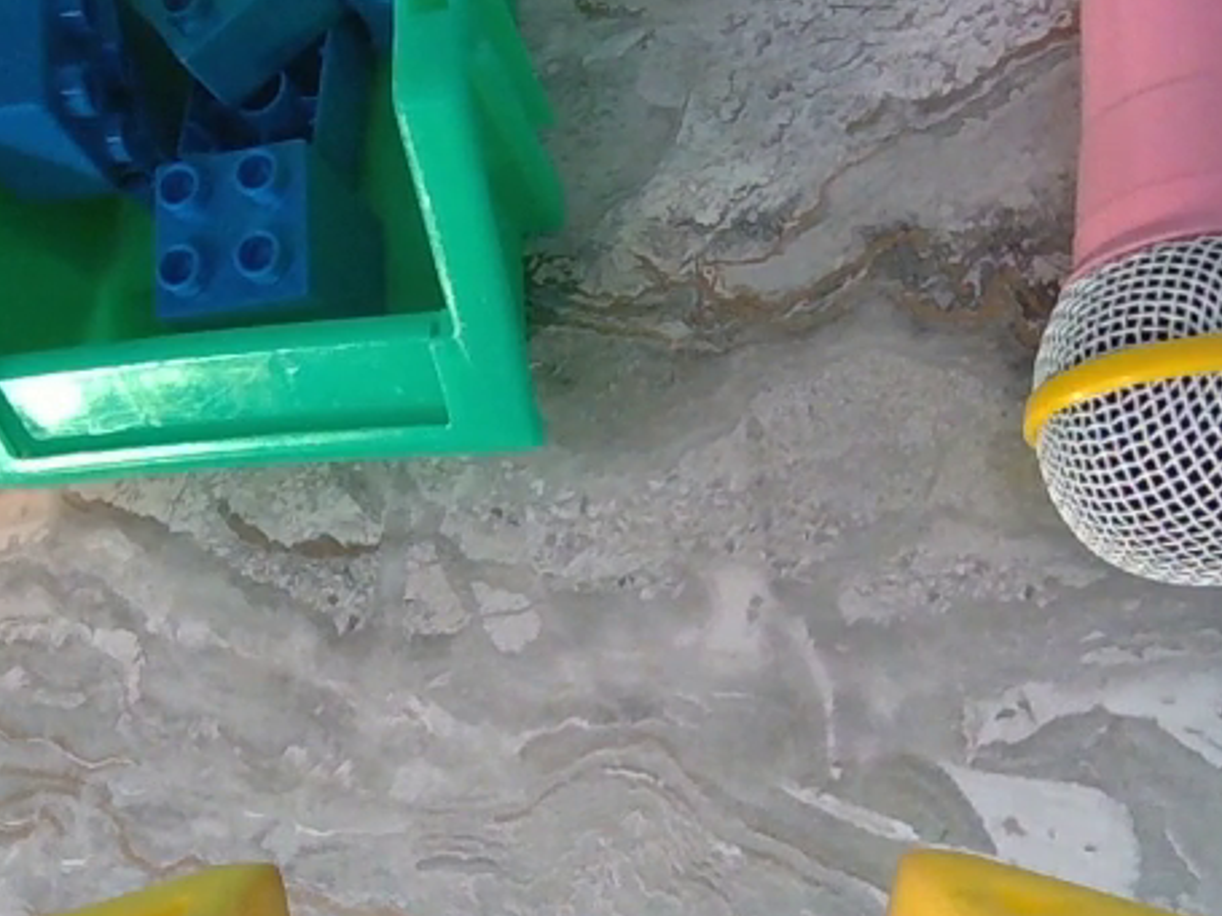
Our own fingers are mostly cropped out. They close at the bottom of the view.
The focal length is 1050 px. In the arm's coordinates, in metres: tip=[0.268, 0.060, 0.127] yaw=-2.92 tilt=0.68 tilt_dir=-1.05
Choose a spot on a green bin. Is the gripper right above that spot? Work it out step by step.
Green bin: pixel (482, 162)
Going straight down, the gripper lands at: (727, 809)
Error right in the image ≈ -0.024 m
Error up in the image ≈ 0.099 m
Image right, in the arm's axes = (cos(yaw), sin(yaw)) = (cos(-2.92), sin(-2.92)) = (-0.976, -0.220)
Image up, in the arm's axes = (-sin(yaw), cos(yaw)) = (0.220, -0.976)
Move = error right × image right + error up × image up = -0.024 × (-0.976, -0.220) + 0.099 × (0.220, -0.976) = (0.045, -0.091) m
New position = tip + move = (0.268, 0.060) + (0.045, -0.091) = (0.313, -0.031) m
Length of the move = √(0.045² + (-0.091)²) = 0.102 m
Lined up (within 0.02 m)? 0.102 ≥ 0.02, so no
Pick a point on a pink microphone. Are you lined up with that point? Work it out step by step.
Pink microphone: pixel (1180, 135)
Going straight down, the gripper lands at: (727, 809)
Error right in the image ≈ 0.081 m
Error up in the image ≈ 0.106 m
Image right, in the arm's axes = (cos(yaw), sin(yaw)) = (cos(-2.92), sin(-2.92)) = (-0.976, -0.220)
Image up, in the arm's axes = (-sin(yaw), cos(yaw)) = (0.220, -0.976)
Move = error right × image right + error up × image up = 0.081 × (-0.976, -0.220) + 0.106 × (0.220, -0.976) = (-0.056, -0.121) m
New position = tip + move = (0.268, 0.060) + (-0.056, -0.121) = (0.212, -0.061) m
Length of the move = √((-0.056)² + (-0.121)²) = 0.133 m
Lined up (within 0.02 m)? 0.133 ≥ 0.02, so no
